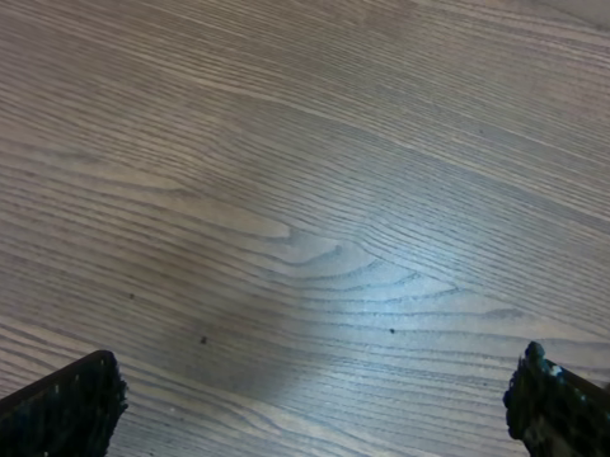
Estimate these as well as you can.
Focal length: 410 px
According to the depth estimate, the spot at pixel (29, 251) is 0.29 meters from the camera.
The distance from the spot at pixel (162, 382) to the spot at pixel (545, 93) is 0.37 meters.
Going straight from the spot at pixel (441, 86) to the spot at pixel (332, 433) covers 0.28 meters.
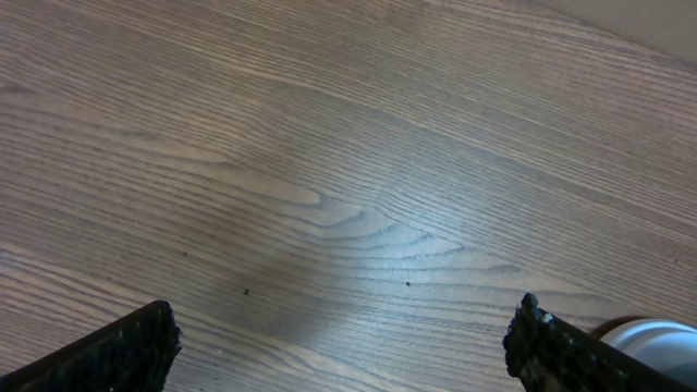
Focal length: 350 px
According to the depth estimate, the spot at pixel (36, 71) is 0.29 meters from the camera.
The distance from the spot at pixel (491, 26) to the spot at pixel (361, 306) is 0.30 meters.
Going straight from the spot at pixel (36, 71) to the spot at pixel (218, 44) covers 0.15 meters.
